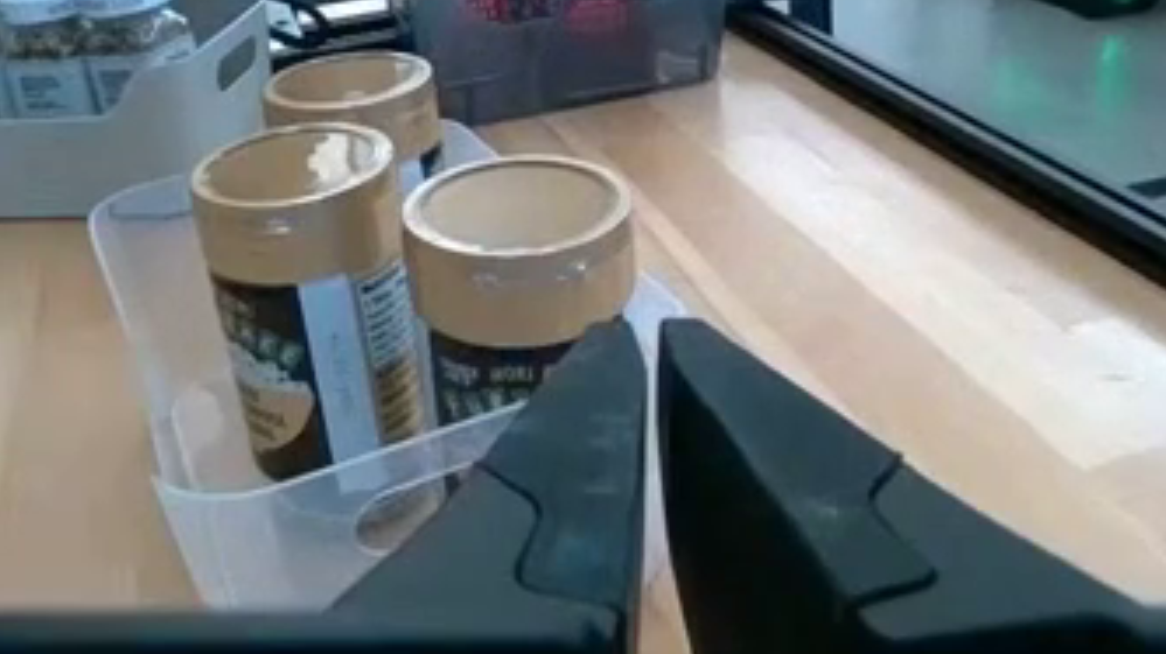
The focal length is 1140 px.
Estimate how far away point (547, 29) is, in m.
0.656
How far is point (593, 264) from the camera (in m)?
0.272
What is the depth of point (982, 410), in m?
0.381
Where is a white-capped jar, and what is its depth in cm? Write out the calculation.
Position in the image: (134, 29)
Endpoints: (87, 48), (186, 25)
Size in the image = √((186 − 87)² + (48 − 25)²) = 102 px
Real size ≈ 5.0 cm
Depth = focal length × real size ÷ size in the image = 1140 × 5.0 ÷ 102 = 55.9 cm
